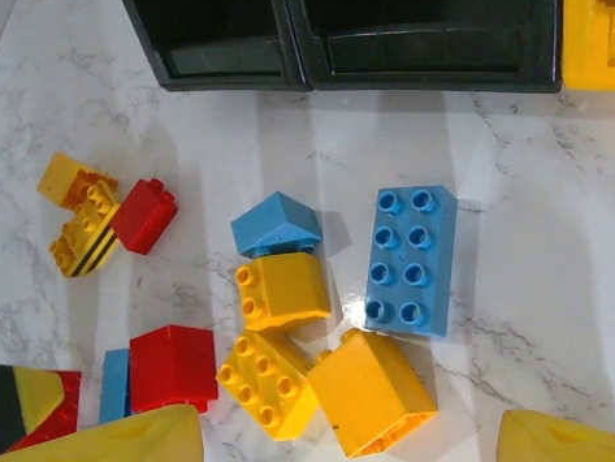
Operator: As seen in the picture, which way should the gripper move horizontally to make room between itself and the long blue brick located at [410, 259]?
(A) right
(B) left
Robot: B
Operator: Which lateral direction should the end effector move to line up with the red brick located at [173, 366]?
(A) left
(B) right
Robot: A
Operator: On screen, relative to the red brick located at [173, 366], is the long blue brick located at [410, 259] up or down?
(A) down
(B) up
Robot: B
